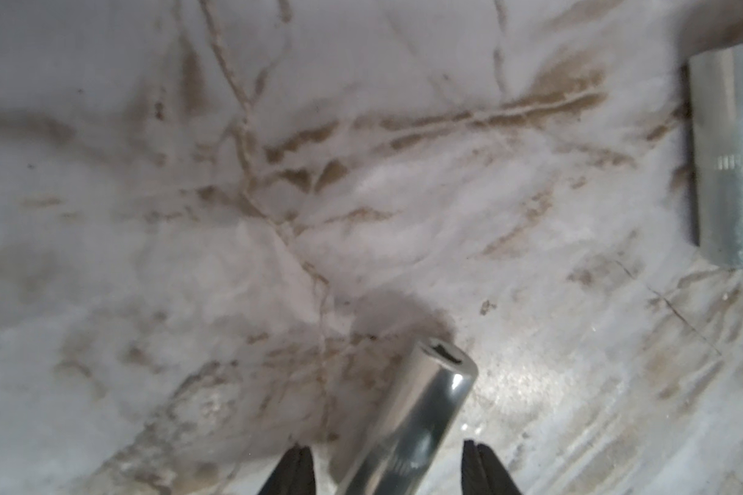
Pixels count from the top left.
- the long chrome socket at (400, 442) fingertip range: 0.7 centimetres.
